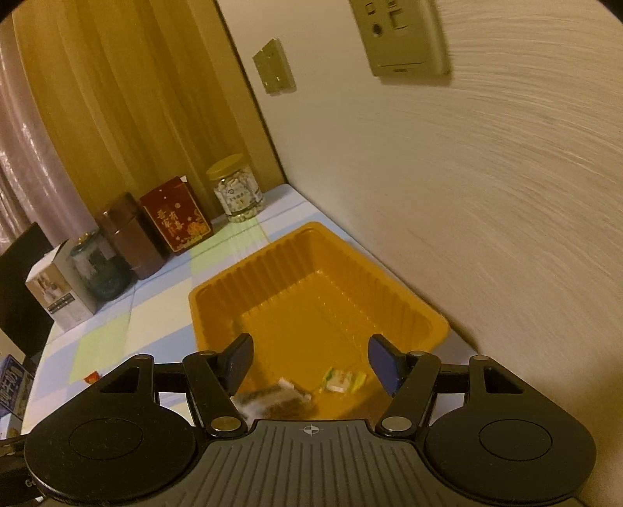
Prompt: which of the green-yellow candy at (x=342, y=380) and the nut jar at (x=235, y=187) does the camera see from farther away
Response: The nut jar lies farther out.

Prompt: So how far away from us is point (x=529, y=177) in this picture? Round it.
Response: 5 in, roughly.

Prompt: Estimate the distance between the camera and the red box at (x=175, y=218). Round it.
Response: It's about 24 in away.

